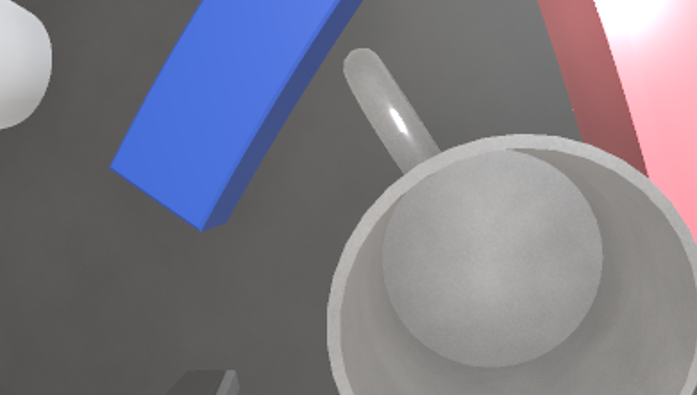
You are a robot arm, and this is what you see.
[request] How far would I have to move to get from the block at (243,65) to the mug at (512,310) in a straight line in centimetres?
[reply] 12.9 centimetres
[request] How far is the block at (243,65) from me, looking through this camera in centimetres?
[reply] 20.9 centimetres
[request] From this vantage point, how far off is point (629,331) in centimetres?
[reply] 17.5 centimetres
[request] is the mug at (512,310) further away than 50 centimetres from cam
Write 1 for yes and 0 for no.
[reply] 0
